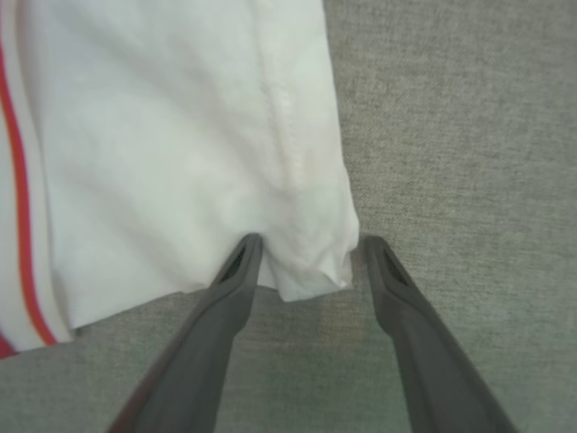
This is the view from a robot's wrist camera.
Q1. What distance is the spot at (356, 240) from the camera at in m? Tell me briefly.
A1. Depth: 0.095 m.

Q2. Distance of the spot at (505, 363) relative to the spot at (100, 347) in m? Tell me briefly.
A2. approx 0.145 m

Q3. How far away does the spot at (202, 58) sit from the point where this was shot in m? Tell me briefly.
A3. I'd estimate 0.083 m.

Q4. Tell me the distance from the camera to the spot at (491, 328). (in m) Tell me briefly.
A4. The depth is 0.098 m.

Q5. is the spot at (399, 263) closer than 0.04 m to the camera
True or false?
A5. false

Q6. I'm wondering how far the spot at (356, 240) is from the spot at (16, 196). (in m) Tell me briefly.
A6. approx 0.112 m

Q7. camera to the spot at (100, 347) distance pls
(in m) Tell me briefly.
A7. The spot at (100, 347) sits about 0.105 m away.

